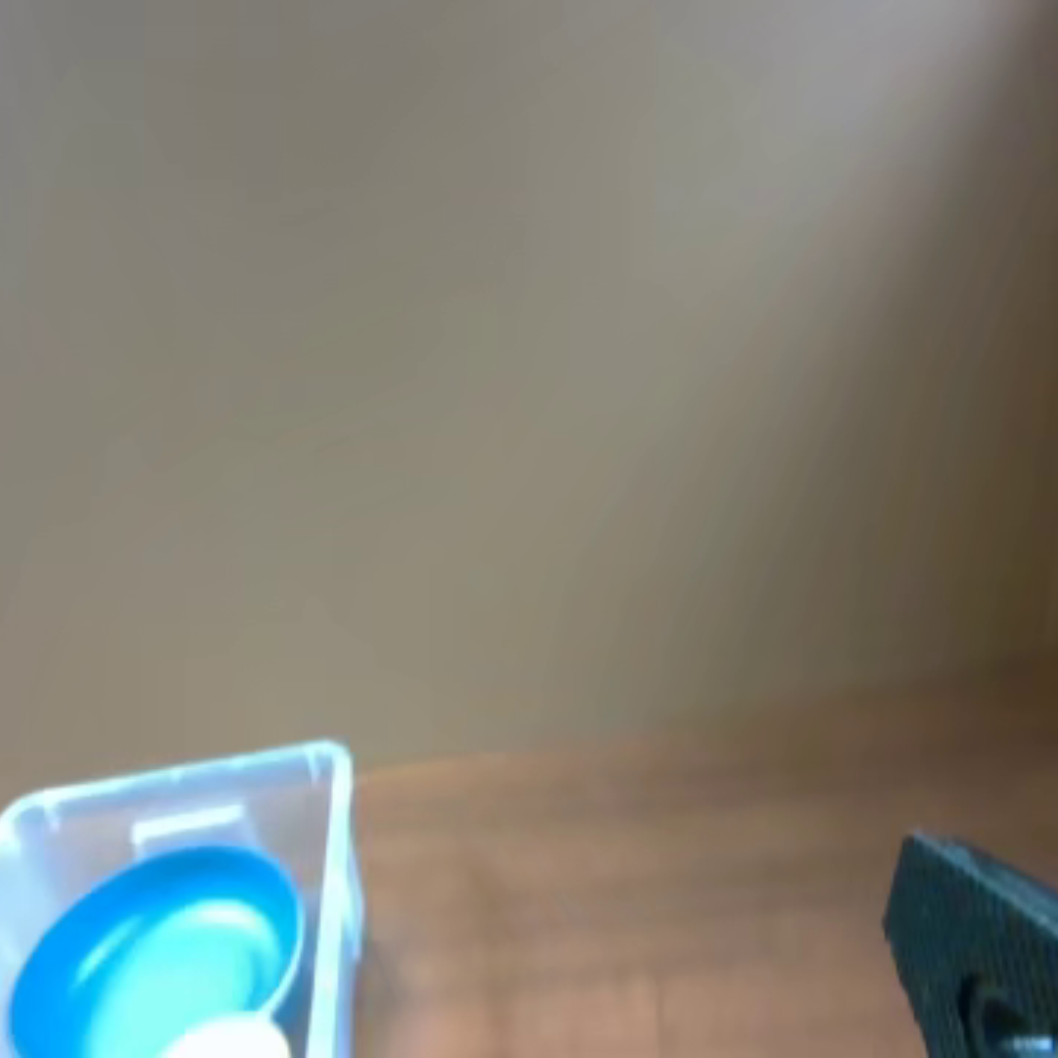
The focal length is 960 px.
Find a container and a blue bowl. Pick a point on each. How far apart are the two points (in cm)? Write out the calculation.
Container: pixel (263, 797), depth ~ 72.8 cm
Blue bowl: pixel (168, 953), depth ~ 68.4 cm
Gap in the image plane ~ 11.7 cm
Depth gap = 72.8 - 68.4 = 4.4 cm
Total distance = sqrt(gap in the image plane**2 + depth gap**2) = sqrt(11.7**2 + 4.4**2) = 12.5 cm
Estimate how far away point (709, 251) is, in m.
0.722
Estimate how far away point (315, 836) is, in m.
0.726
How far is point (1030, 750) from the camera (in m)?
0.771
